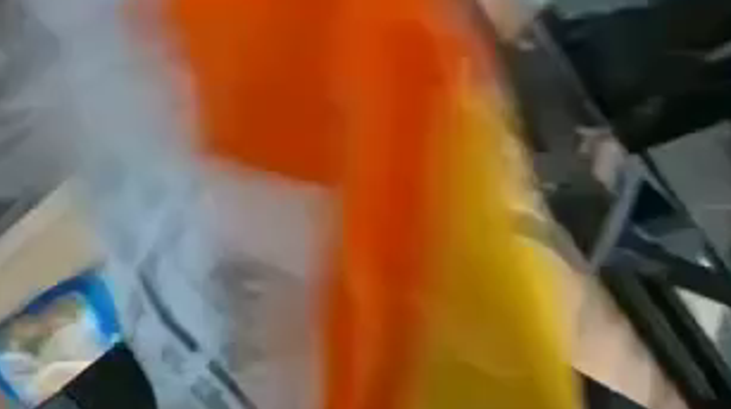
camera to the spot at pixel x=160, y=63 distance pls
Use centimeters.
Looks like 6.8 cm.
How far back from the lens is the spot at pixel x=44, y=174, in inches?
Maybe 16.3 in.
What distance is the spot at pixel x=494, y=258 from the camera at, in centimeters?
Depth: 6.4 cm.
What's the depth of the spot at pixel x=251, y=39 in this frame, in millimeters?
65 mm.
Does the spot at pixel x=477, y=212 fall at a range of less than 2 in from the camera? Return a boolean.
False
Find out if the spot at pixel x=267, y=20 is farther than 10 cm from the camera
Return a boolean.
False
